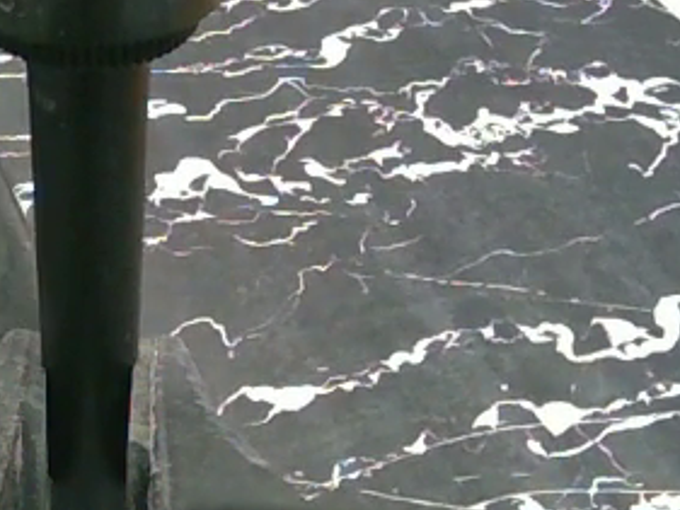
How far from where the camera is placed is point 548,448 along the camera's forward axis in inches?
16.58

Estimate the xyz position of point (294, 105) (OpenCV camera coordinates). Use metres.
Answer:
(-0.025, -0.076, 0.538)

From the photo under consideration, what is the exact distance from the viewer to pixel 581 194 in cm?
53.6

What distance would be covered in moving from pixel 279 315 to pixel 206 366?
0.137ft

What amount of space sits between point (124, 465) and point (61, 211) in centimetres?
3.7

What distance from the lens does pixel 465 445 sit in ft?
1.355

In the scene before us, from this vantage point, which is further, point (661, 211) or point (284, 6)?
point (284, 6)

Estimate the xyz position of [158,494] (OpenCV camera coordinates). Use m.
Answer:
(-0.015, 0.020, 0.086)

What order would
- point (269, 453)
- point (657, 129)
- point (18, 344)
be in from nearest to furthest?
point (18, 344), point (269, 453), point (657, 129)

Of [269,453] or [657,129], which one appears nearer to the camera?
[269,453]

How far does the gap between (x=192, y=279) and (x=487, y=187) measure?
0.162 m

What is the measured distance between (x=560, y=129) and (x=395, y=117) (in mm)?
88

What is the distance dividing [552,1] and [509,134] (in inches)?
5.73

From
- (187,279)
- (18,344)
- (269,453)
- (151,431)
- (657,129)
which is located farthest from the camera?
(657,129)

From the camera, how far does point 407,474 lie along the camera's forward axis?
39.7 centimetres

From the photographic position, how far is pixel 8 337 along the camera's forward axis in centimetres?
13.6

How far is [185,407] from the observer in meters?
0.113

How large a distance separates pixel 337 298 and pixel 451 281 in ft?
0.177

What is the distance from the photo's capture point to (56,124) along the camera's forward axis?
96mm

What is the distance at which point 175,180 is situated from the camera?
48.0 cm

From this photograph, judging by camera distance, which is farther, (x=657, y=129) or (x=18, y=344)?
(x=657, y=129)

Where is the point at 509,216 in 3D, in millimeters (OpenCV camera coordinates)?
(76, -18, 513)

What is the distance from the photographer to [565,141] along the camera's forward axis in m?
0.564
